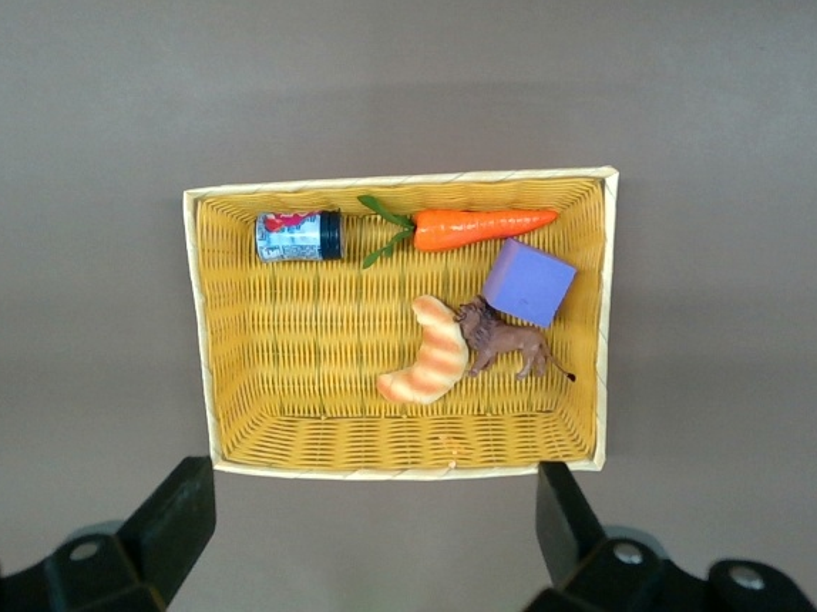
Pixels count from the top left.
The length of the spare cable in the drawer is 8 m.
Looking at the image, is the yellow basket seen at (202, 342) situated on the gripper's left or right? The answer is left.
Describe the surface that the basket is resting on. The basket is resting on a plain, smooth grey surface.
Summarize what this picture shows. A yellow woven basket on a grey surface holds a carrot, a small can-shaped container, a purple block, a toy lion and a curved bread-like item, with two dark gripper fingers at the bottom edge.
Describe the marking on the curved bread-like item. Orange-brown stripes
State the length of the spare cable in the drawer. 8 m
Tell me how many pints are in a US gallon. There are 8 US pints in a US gallon.
